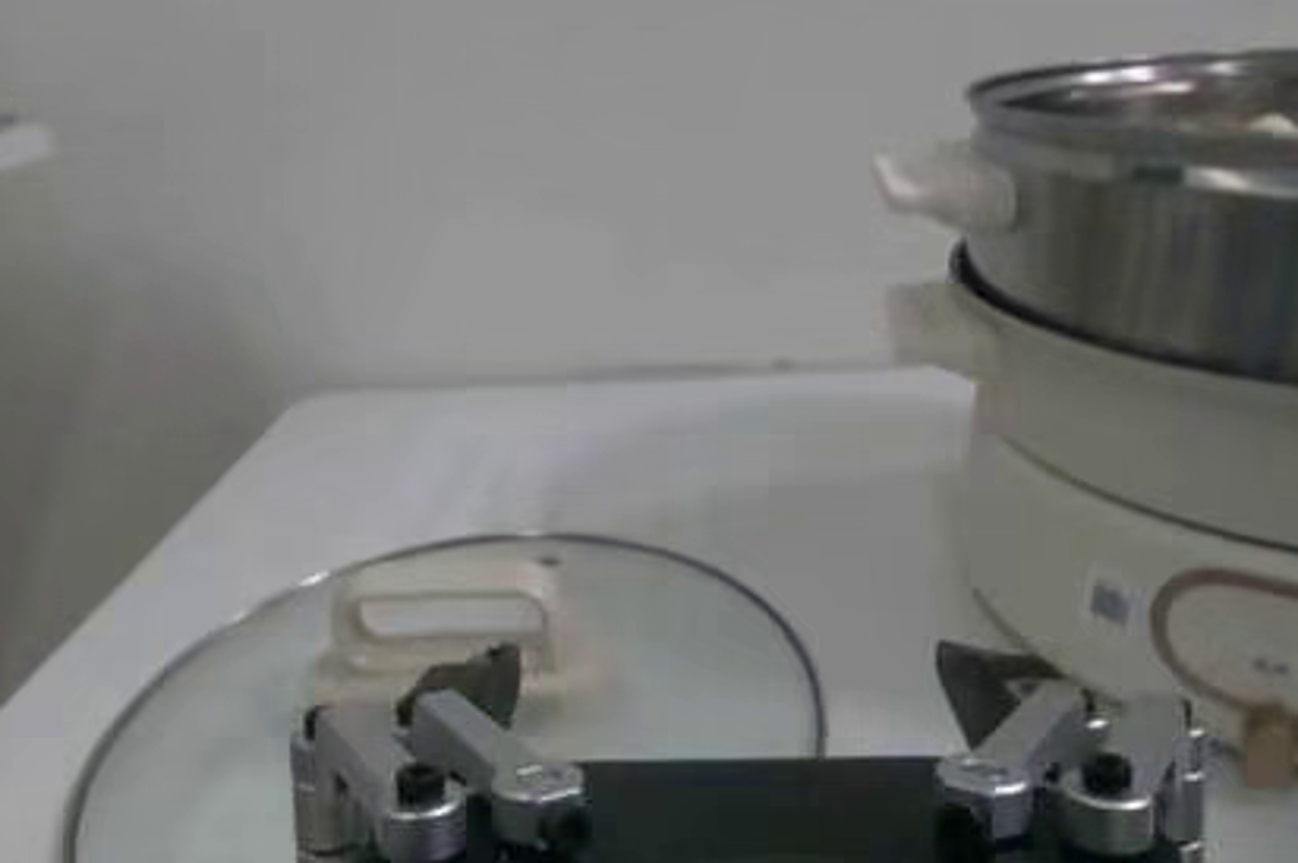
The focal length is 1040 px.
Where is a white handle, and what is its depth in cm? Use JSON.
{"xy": [943, 187], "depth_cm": 38.3}
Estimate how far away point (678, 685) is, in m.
0.42
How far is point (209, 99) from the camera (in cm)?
68.8
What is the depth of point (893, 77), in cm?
67.1
